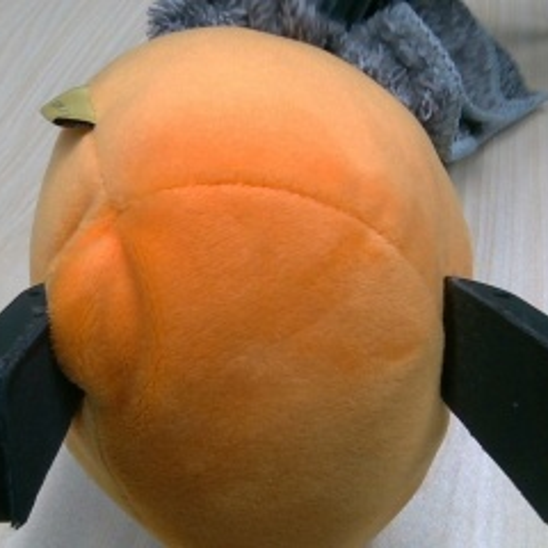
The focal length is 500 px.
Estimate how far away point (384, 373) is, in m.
0.07
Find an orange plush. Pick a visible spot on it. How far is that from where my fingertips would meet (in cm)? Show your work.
Where the fingertips would meet: pixel (261, 302), depth ~ 11.2 cm
Orange plush: pixel (252, 236), depth ~ 6.9 cm
Ahead = object depth - fingertip depth = 6.9 - 11.2 = -4.3 cm
Right of the fingertips ~ -0.5 cm
Down from the fingertips ~ -1.2 cm
Straight-line distance = sqrt(ahead**2 + right**2 + down**2) = sqrt((-4.3)**2 + (-0.5)**2 + (-1.2)**2) = 4.5 cm
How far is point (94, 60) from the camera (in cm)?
32.0
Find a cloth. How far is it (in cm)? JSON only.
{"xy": [421, 46], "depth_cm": 15.5}
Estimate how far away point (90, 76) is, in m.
0.31
